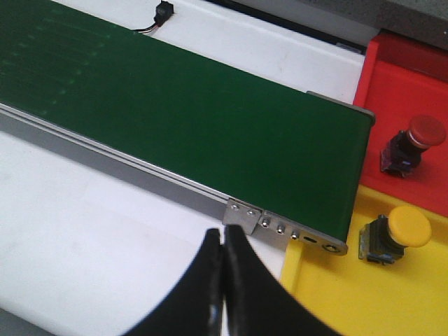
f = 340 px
dist the red button near (427, 129) to the red tray near (403, 82) (inches)	6
